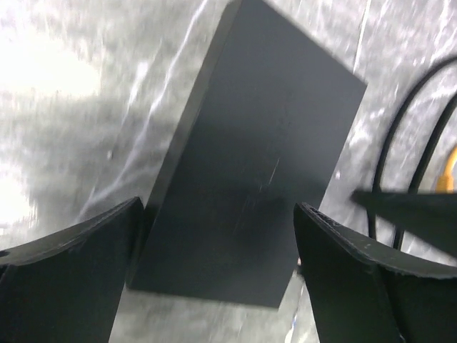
Ignoring left-right and up-down, how far ahead of the fingers along the tool axis is the yellow plug at (x=445, y=185)? Report lengths in m.
=> 0.089
I need to center on the yellow plug at (x=445, y=185). Shift left or right?
=> right
